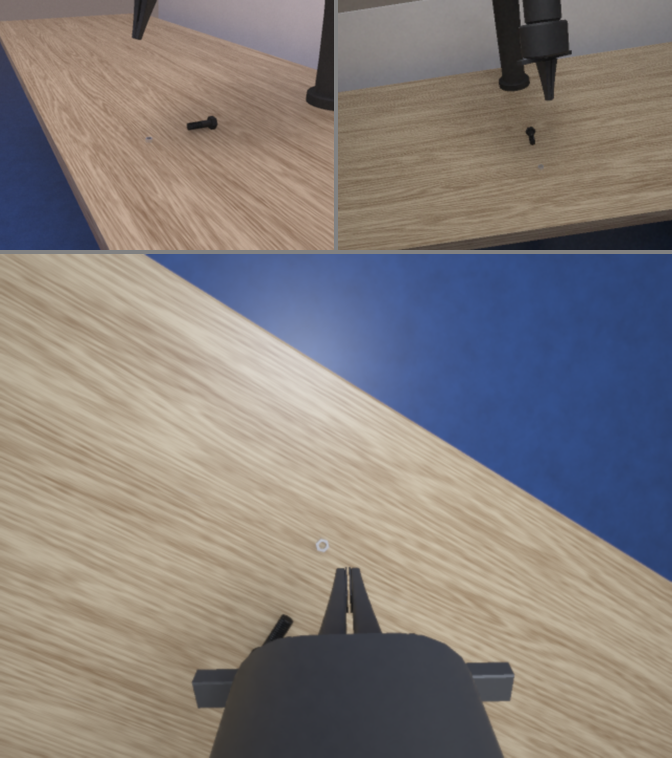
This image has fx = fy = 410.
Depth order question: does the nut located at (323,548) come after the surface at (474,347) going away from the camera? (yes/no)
No
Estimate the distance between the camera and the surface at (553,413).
Around 104.8 centimeters
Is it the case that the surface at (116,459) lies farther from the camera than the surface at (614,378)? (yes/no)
No
